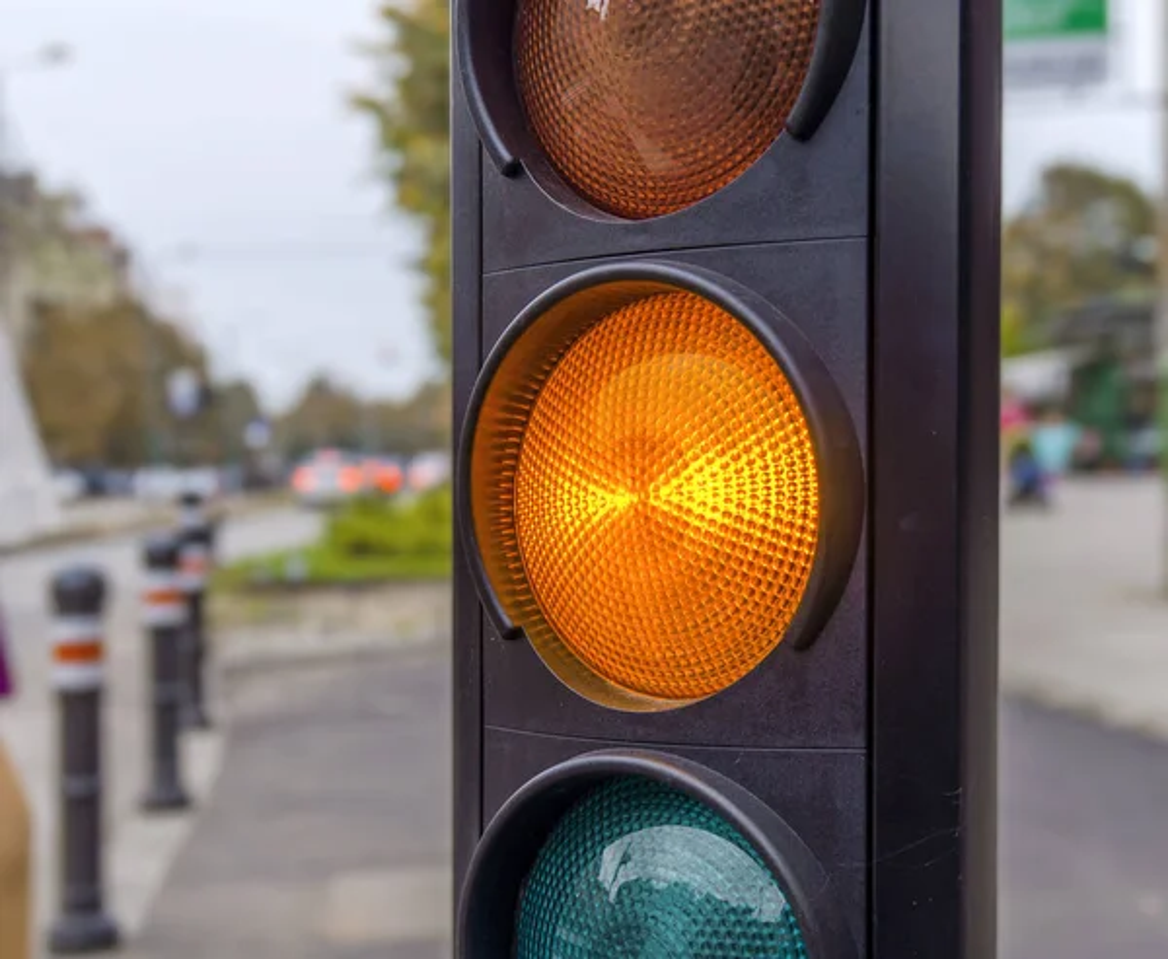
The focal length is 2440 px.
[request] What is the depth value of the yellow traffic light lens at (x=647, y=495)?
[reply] 1183mm.
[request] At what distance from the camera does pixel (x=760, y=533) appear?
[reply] 1179mm.
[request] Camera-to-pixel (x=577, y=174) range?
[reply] 1191mm.
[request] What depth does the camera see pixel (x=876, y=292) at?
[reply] 1176mm.
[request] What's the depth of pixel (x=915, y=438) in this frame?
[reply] 1175mm.
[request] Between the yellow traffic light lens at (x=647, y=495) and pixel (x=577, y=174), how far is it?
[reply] 161mm.
